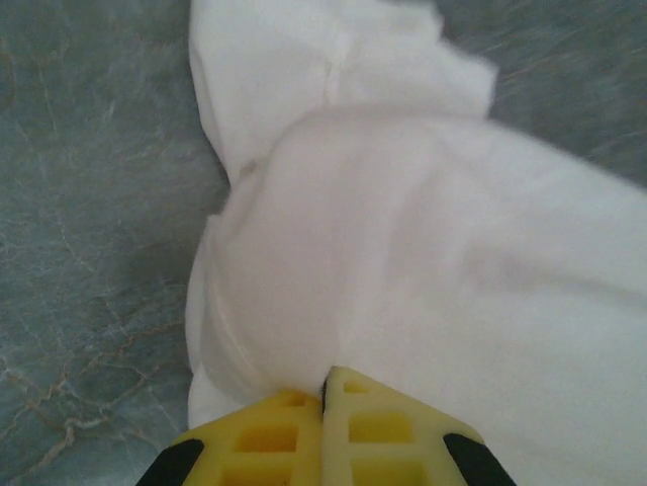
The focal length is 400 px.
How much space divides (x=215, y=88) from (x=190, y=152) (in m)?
0.028

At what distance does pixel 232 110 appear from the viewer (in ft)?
0.537

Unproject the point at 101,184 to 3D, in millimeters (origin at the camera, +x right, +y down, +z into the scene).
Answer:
(-82, -22, 149)

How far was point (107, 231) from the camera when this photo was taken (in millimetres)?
150

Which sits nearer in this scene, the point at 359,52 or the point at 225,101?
the point at 225,101

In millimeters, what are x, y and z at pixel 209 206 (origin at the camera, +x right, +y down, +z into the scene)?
(-45, -16, 164)

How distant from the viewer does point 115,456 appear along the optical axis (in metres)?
0.153

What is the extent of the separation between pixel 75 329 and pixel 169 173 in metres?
0.068

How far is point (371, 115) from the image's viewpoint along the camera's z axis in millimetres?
178

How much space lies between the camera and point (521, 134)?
22.4 cm

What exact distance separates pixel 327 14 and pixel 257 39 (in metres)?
0.036

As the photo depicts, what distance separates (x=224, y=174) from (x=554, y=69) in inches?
8.11

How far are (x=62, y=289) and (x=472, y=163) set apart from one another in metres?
0.183

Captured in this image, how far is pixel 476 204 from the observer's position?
0.614ft

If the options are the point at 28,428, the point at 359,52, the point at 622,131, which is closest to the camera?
the point at 28,428

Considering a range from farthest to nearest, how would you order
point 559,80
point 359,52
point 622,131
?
point 622,131 > point 559,80 > point 359,52

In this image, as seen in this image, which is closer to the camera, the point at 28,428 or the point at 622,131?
the point at 28,428

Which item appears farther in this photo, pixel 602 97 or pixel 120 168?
pixel 602 97

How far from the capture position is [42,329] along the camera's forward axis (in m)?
0.143

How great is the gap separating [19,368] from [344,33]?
189 mm

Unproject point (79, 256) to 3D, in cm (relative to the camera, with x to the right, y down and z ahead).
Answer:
(-8.9, 0.5, 14.7)

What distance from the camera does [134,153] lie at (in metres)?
0.153

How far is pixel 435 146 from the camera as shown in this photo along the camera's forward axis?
0.597ft
